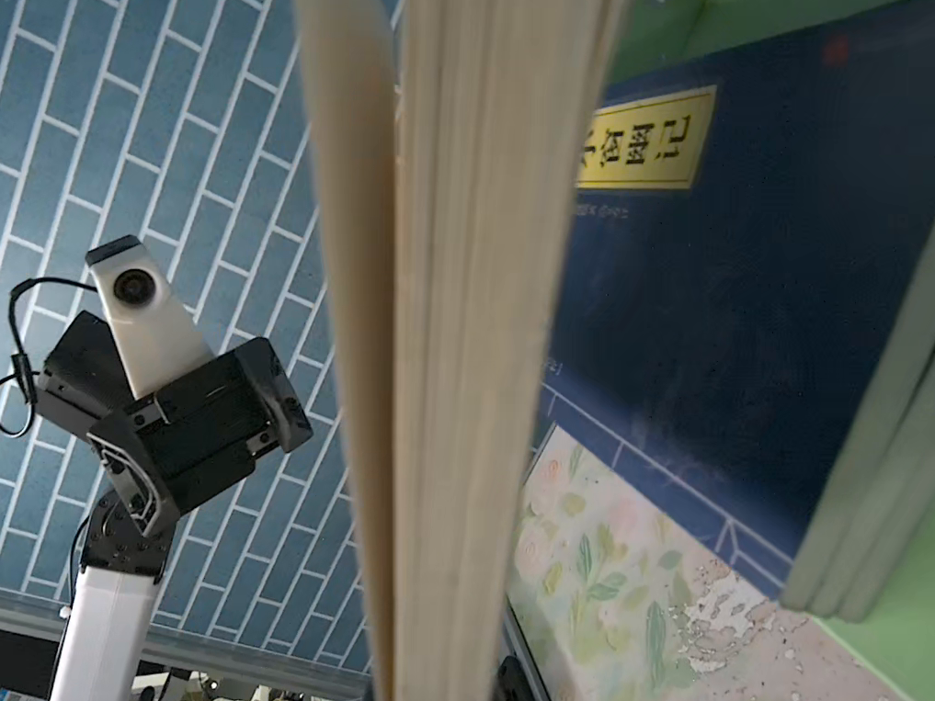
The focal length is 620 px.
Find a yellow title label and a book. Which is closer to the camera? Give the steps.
Yellow title label: pixel (644, 142), depth: about 22.7 cm
Book: pixel (827, 211), depth: about 15.0 cm
Depths: 15.0 < 22.7
Answer: book
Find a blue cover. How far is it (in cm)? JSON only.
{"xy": [735, 284], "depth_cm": 17.3}
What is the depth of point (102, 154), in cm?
65.3
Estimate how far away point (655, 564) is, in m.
0.576
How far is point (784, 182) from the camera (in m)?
0.164
